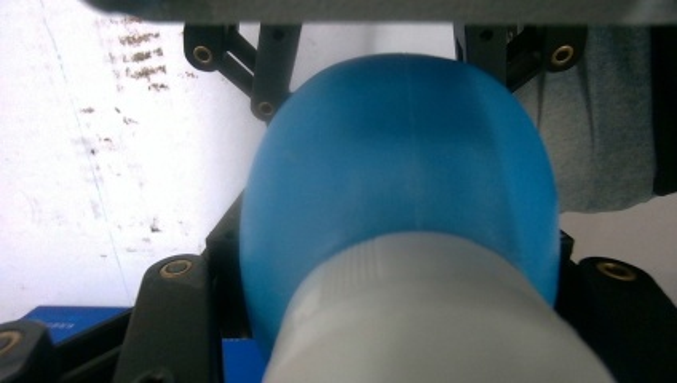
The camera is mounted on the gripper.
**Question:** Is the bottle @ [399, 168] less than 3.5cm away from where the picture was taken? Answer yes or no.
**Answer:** No

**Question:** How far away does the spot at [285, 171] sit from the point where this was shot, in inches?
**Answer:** 3.2

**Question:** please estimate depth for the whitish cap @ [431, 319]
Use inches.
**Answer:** 2.0

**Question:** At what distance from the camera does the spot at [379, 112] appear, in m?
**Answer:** 0.078

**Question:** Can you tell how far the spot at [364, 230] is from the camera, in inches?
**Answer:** 2.8

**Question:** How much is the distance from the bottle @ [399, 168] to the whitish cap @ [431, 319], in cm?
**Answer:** 3.3

